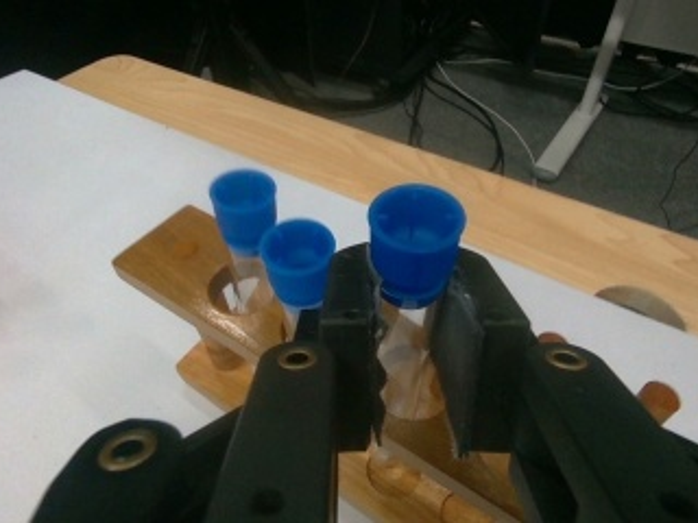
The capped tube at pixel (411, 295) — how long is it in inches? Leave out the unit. 0.8
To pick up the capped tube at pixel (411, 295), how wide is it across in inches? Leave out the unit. 0.5
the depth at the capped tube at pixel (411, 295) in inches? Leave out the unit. 2.9
